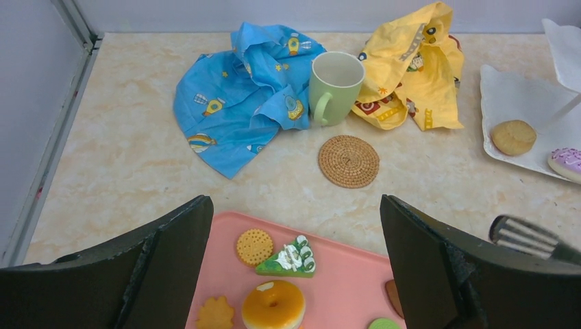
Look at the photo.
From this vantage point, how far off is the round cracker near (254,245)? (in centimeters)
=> 38.1 cm.
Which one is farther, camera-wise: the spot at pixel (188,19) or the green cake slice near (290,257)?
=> The spot at pixel (188,19).
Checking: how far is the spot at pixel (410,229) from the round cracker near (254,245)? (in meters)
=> 0.298 m.
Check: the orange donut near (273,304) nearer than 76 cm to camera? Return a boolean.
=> True
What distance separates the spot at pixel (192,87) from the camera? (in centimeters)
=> 48.7 cm.
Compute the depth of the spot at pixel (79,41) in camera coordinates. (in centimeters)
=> 61.2 cm.
